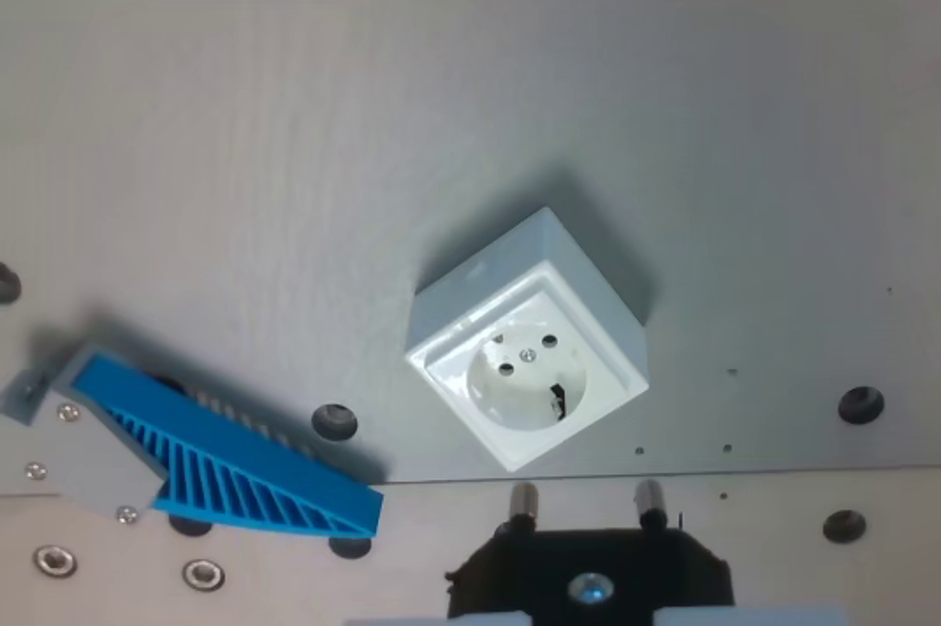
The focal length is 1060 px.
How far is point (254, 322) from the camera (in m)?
0.404
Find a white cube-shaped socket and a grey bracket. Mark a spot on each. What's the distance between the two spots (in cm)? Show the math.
White cube-shaped socket: pixel (521, 340), depth ≈ 36.9 cm
Grey bracket: pixel (64, 447), depth ≈ 38.5 cm
Difference in the image plane ≈ 17.0 cm
Depth difference = 38.5 - 36.9 = 1.6 cm
Distance = √(difference in the image plane² + depth difference²) = √(17.0² + 1.6²) = 17.1 cm
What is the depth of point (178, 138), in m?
0.369
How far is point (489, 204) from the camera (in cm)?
38.0
